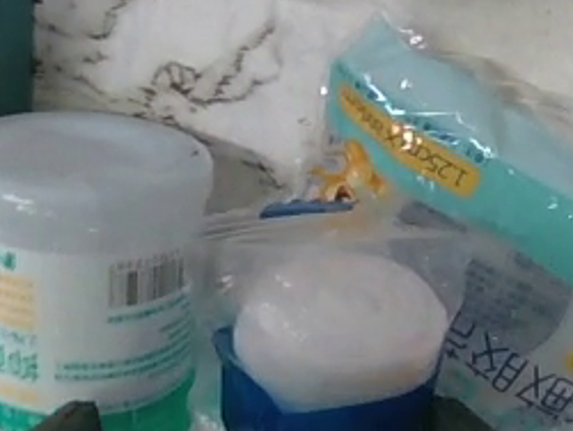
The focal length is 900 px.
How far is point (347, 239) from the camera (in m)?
0.135
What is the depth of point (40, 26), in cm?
17.4
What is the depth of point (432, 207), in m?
0.137
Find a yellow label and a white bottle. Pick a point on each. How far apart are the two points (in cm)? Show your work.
Yellow label: at (415, 152), depth: about 13.5 cm
White bottle: at (74, 209), depth: about 13.7 cm
Gap in the image plane: about 5.2 cm
Depth gap = 13.7 - 13.5 = 0.2 cm
Total distance = sqrt(gap in the image plane^2 + depth gap^2) = sqrt(5.2^2 + 0.2^2) = 5.2 cm
